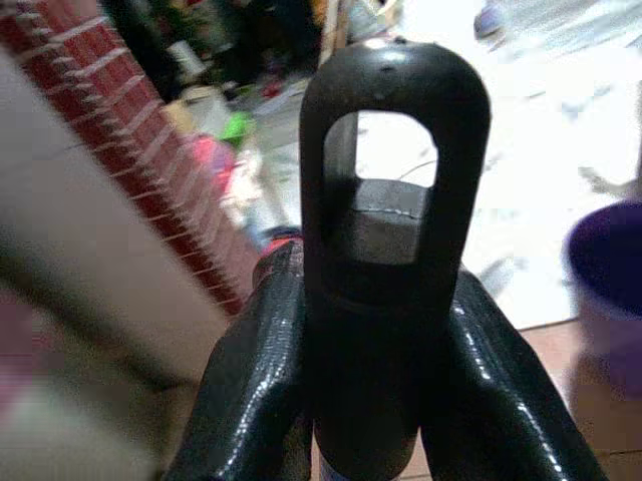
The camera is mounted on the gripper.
Operator: Which sits closer to the camera, the surface at (458, 324) or the surface at (147, 108), in this frame?
Robot: The surface at (458, 324).
Operator: The surface at (527, 225) or the surface at (84, 316): which one is nearer the camera?
Robot: The surface at (84, 316).
Operator: the depth at the surface at (102, 406)?
Robot: About 85.7 centimetres.
Operator: Is the surface at (515, 252) more distant from the camera than 140 centimetres? (yes/no)
Robot: No.
